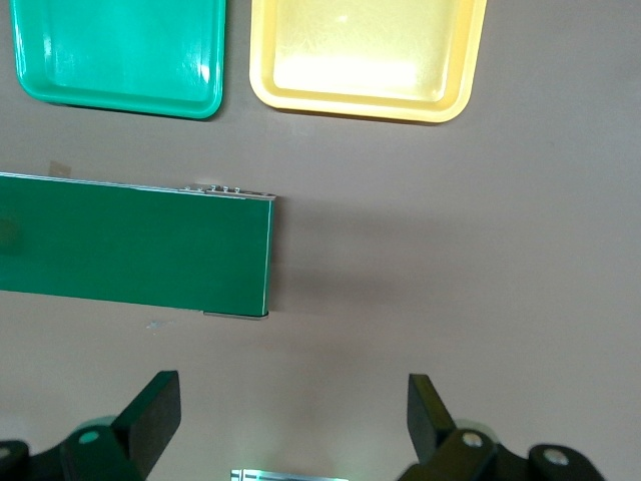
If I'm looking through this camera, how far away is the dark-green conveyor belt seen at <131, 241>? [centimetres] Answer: 47.3 cm.
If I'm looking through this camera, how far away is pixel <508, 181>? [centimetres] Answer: 50.8 cm.
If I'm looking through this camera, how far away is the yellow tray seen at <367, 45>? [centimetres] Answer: 47.2 cm.
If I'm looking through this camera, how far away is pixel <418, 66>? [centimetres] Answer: 47.5 cm.
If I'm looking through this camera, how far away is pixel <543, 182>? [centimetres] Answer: 50.7 cm.
